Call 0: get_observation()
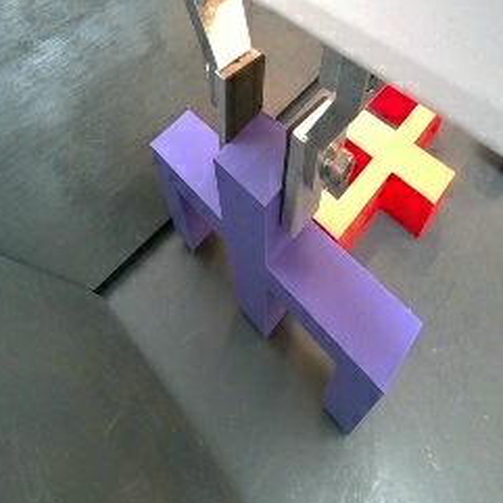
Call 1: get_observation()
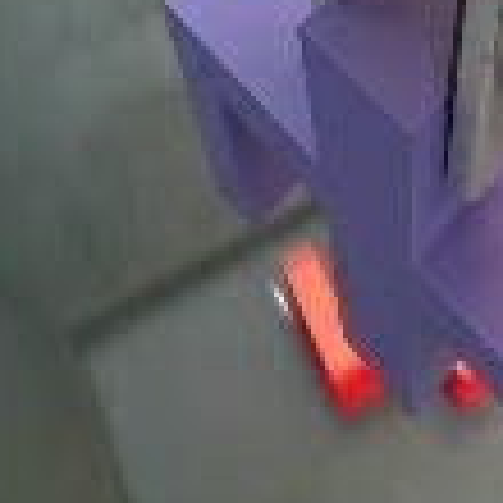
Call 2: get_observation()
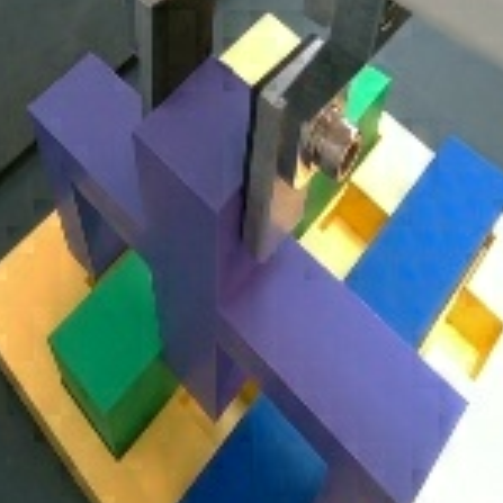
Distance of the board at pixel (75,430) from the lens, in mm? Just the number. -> 220
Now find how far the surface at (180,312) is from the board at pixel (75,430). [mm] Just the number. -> 83
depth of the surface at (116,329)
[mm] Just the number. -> 204
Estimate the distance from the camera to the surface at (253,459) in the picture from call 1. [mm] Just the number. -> 417
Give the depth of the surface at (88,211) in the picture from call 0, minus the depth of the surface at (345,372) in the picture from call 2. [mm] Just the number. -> 76
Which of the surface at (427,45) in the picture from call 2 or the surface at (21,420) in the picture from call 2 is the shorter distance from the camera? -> surface at (21,420) in the picture from call 2
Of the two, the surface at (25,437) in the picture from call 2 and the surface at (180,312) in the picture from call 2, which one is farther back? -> surface at (25,437) in the picture from call 2
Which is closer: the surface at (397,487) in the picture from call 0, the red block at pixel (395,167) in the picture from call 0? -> surface at (397,487) in the picture from call 0
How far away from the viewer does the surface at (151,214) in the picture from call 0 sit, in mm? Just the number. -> 243
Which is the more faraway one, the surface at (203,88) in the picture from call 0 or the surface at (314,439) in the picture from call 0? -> surface at (203,88) in the picture from call 0
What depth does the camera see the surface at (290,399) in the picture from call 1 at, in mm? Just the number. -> 430
